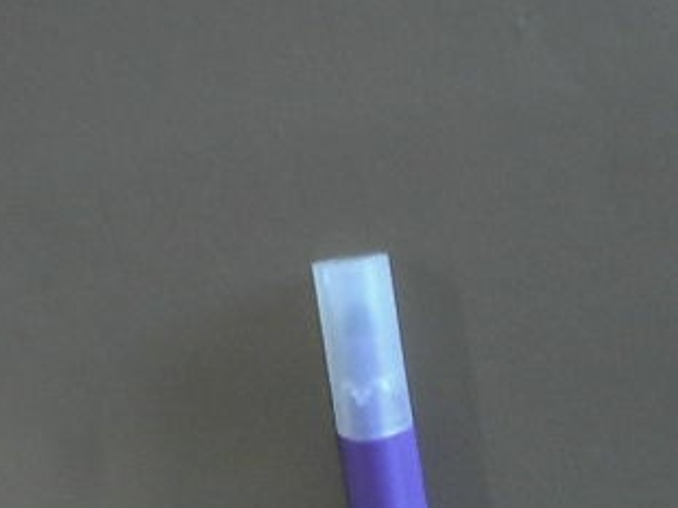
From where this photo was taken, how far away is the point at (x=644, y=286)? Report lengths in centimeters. About 20.6 cm.
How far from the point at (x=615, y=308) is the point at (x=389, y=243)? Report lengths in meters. About 0.048 m.
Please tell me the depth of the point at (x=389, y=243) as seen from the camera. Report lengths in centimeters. About 21.1 cm.
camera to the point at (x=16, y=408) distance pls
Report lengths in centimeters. About 22.2 cm.
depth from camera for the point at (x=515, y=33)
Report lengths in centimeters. About 20.5 cm.
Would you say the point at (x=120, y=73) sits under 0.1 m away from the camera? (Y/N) N.
